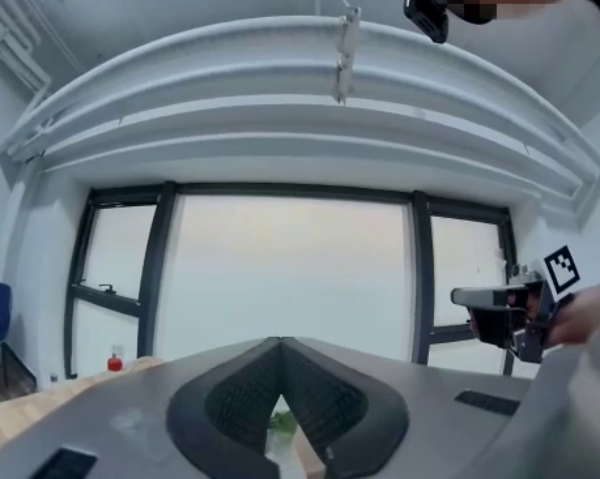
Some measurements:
Is pixel (x=398, y=80) nearer the camera than pixel (x=192, y=242) is? True or false?
=> True
How far is pixel (x=340, y=185) to pixel (x=238, y=304), in mm? A rough figure will do. Just the number.
=> 928
Length of the straight line joining pixel (x=192, y=242) and pixel (x=398, y=80), in mm? A rough figure will do. Just the number.
=> 1381
depth of pixel (x=404, y=252)
[mm] A rough figure will do. Just the number.
=> 1178
